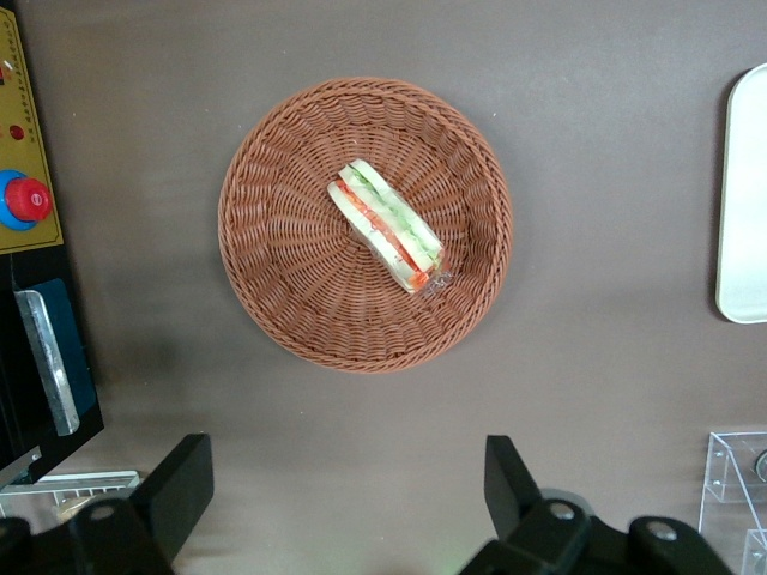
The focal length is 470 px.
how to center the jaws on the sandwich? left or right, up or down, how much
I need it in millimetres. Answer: right: 13 and up: 71
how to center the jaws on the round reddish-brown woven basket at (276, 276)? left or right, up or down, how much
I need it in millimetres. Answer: left: 109 and up: 13
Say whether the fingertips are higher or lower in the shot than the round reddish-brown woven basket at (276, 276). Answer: lower
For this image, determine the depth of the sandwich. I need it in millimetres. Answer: 418
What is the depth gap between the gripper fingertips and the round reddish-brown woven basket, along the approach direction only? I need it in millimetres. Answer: 361
